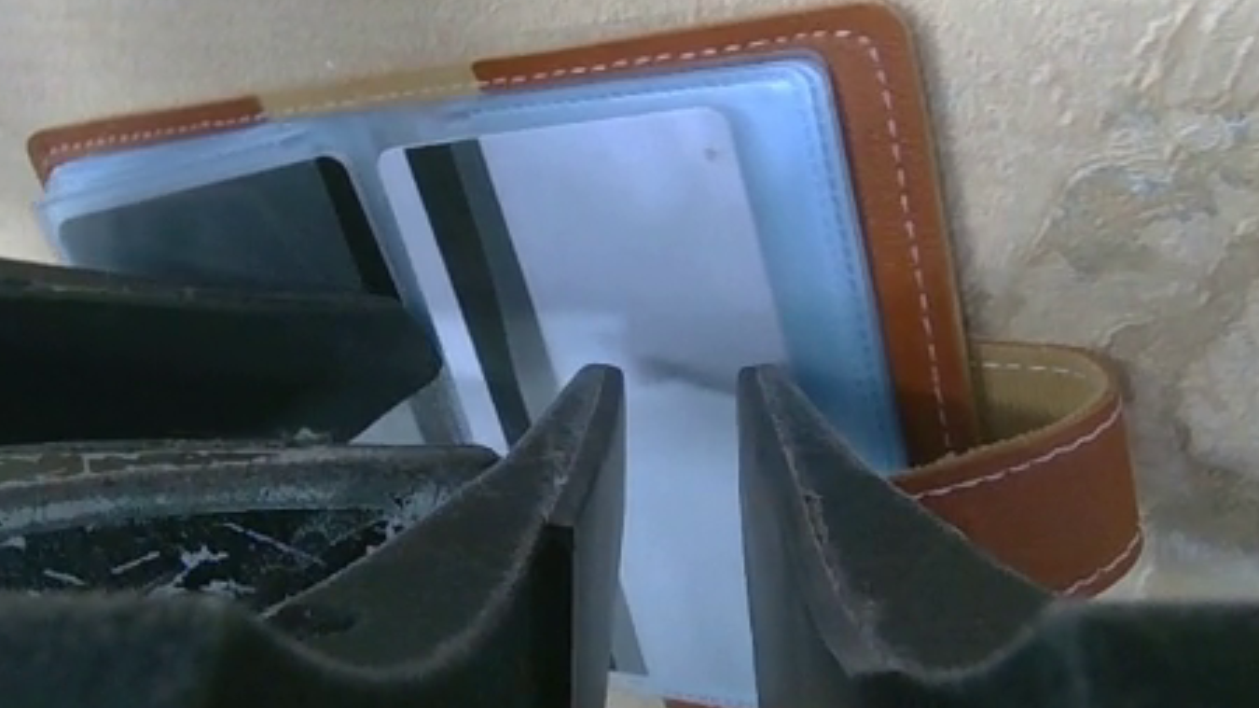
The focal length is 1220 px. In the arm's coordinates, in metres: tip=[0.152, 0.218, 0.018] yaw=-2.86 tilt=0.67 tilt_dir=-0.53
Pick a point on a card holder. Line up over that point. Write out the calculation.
Card holder: at (272, 191)
Going straight down, the gripper lands at: (702, 370)
Offset right in the picture ≈ -0.070 m
Offset up in the picture ≈ 0.012 m
Picture right, in the arm's axes = (cos(yaw), sin(yaw)) = (cos(-2.86), sin(-2.86)) = (-0.961, -0.278)
Picture up, in the arm's axes = (-sin(yaw), cos(yaw)) = (0.278, -0.961)
Move = offset right × picture right + offset up × picture up = -0.070 × (-0.961, -0.278) + 0.012 × (0.278, -0.961) = (0.071, 0.008) m
Goal = tip + move = (0.152, 0.218) + (0.071, 0.008) = (0.223, 0.226) m
Distance to move = √(0.071² + 0.008²) = 0.071 m
Lined up before moving (within 0.02 m)? 0.071 ≥ 0.02, so no
